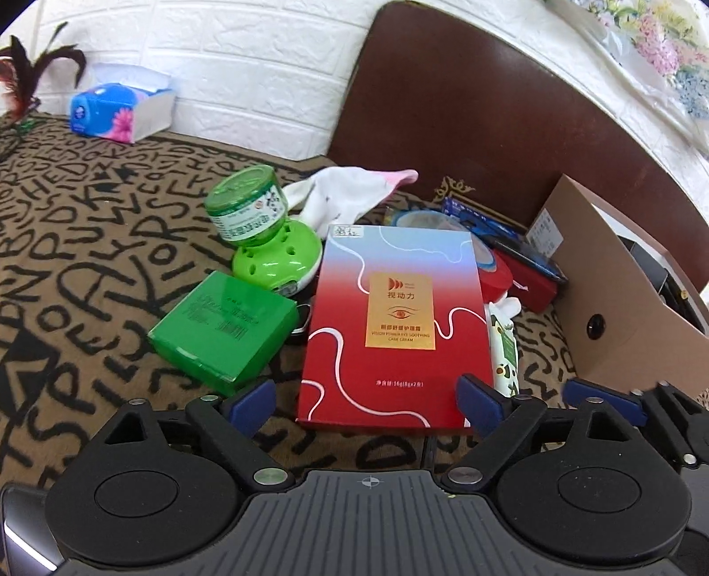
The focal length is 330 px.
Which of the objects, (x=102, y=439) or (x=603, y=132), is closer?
(x=102, y=439)

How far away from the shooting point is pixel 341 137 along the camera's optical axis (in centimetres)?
39.5

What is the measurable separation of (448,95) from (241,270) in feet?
1.10

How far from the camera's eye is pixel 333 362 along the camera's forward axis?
0.17 metres

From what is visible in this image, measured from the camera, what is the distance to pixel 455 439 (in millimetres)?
189

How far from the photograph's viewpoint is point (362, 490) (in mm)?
54

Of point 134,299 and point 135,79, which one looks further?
point 135,79

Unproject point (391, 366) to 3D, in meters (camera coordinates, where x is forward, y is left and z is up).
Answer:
(0.168, -0.012, -0.033)

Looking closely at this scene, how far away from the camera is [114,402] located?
0.13m

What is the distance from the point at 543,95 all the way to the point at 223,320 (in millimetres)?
445

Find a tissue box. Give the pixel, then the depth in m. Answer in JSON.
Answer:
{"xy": [119, 110], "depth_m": 0.269}

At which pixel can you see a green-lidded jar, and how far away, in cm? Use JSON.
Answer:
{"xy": [246, 204], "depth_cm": 16.2}

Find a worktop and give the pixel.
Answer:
(66, 186)

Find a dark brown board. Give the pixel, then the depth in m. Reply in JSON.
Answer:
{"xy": [465, 132], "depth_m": 0.377}

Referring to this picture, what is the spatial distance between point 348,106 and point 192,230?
0.849 ft

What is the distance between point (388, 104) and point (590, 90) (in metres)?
0.30

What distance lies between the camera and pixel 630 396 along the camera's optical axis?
0.469 ft

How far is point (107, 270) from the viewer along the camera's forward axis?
0.18 metres

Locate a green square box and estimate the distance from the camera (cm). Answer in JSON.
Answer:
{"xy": [223, 328], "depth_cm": 15.9}

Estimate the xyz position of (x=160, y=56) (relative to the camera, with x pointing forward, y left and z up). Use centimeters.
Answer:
(30.1, 29.7, 35.1)

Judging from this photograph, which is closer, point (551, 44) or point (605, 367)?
point (605, 367)

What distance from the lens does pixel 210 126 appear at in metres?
0.39

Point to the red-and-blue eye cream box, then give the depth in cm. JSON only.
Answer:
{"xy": [399, 319], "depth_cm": 18.5}
